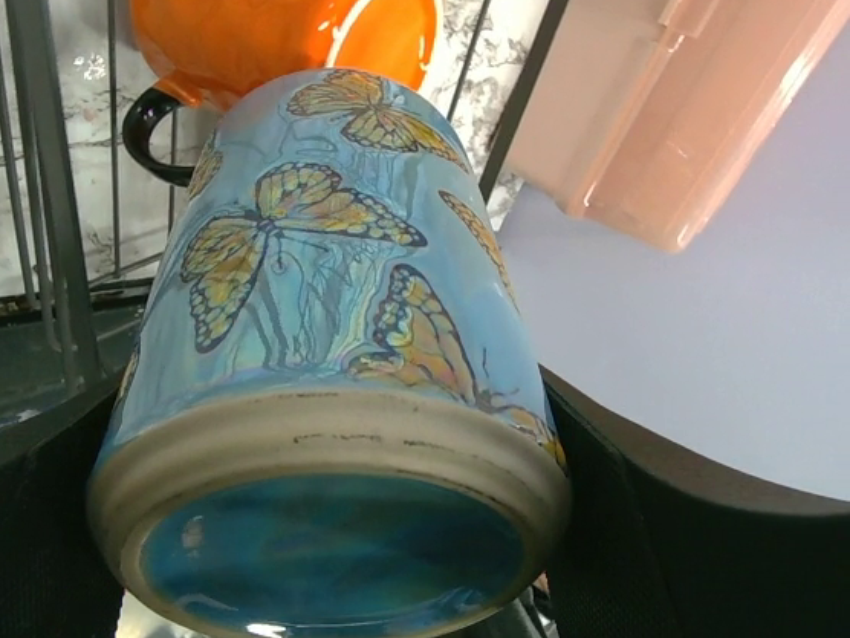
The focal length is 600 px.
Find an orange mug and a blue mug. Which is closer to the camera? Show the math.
Orange mug: pixel (243, 0), depth ≈ 18.8 cm
Blue mug: pixel (332, 462), depth ≈ 7.4 cm
Depths: 7.4 < 18.8
Closer to the camera: blue mug
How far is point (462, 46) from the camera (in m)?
0.47
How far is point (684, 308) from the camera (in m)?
0.72
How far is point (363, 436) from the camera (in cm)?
7.4
